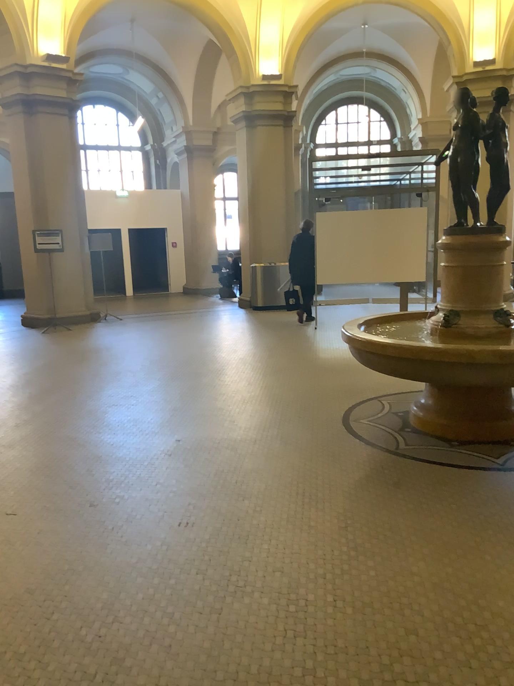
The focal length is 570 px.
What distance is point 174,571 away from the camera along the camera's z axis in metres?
2.65

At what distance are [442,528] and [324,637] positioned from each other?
3.51ft

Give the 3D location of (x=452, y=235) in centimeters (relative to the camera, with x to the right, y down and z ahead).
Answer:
(148, -75, 428)

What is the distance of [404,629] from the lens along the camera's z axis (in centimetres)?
220

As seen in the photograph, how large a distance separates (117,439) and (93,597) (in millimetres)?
2007

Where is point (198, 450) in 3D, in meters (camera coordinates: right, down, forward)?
(-0.42, 0.84, 4.15)

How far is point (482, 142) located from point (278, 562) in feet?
11.4

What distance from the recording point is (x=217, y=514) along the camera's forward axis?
319 cm

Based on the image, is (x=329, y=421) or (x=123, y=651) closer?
(x=123, y=651)

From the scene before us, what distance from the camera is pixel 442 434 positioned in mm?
4184

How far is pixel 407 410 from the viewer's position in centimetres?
489

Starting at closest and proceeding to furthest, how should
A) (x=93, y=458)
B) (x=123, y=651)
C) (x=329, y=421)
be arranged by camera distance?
(x=123, y=651), (x=93, y=458), (x=329, y=421)

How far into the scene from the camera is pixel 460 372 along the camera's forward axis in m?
3.68

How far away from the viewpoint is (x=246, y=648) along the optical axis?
2141 millimetres

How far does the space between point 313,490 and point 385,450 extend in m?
0.82

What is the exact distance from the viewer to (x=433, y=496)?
3.33 metres

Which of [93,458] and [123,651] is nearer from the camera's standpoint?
[123,651]

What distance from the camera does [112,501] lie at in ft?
11.1

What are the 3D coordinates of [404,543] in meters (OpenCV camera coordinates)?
(0.74, 1.04, 2.82)

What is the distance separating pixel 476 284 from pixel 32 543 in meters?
3.42

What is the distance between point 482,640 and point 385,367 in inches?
83.4

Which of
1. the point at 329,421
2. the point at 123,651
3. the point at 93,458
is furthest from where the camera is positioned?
the point at 329,421
